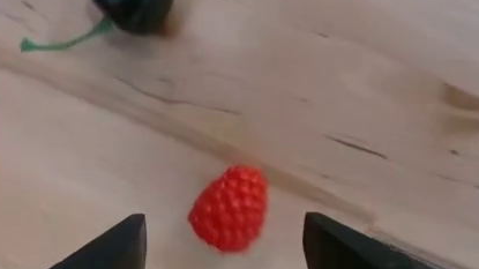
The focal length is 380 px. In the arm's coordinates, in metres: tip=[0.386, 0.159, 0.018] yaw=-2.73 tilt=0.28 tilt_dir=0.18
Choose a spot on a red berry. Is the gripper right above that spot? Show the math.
Red berry: pixel (229, 209)
Where the gripper would land: (237, 215)
Error right in the picture ≈ -0.004 m
Error up in the picture ≈ 0.002 m
Picture right, in the arm's axes = (cos(yaw), sin(yaw)) = (cos(-2.73), sin(-2.73)) = (-0.916, -0.400)
Picture up, in the arm's axes = (-sin(yaw), cos(yaw)) = (0.400, -0.916)
Move = error right * picture right + error up * picture up = -0.004 * (-0.916, -0.400) + 0.002 * (0.400, -0.916) = (0.004, 0.000) m
Target = tip + move = (0.386, 0.159) + (0.004, 0.000) = (0.390, 0.159) m
Length of the move = sqrt(0.004^2 + 0.000^2) = 0.004 m
Lined up (within 0.02 m)? 0.004 < 0.02, so yes
